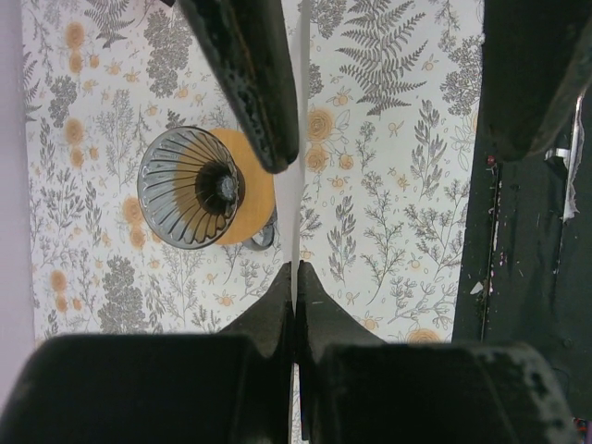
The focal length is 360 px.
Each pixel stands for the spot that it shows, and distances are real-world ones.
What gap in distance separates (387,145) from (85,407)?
0.416 meters

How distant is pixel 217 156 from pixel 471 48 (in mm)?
286

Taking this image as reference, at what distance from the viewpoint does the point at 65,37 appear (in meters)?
0.566

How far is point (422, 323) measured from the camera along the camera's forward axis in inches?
16.62

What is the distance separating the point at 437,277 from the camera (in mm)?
412

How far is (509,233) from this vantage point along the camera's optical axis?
1.247 feet

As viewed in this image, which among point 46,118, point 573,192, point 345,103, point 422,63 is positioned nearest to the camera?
point 573,192

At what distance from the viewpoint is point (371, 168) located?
0.424m

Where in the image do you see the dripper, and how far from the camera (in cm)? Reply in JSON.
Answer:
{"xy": [199, 190], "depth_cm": 38.0}

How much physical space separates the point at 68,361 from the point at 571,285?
1.461ft

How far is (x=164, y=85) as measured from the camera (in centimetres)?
51.2

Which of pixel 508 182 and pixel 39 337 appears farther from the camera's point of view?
pixel 39 337

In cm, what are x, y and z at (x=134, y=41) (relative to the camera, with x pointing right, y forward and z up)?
(-24.3, 52.2, 26.4)

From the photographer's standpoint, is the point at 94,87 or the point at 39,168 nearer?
the point at 94,87

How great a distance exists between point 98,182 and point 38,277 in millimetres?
234

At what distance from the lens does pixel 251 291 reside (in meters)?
0.497

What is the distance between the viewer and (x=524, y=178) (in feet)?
1.211

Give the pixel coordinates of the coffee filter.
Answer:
(294,198)

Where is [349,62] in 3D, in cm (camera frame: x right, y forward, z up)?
(5.5, 42.1, 18.7)
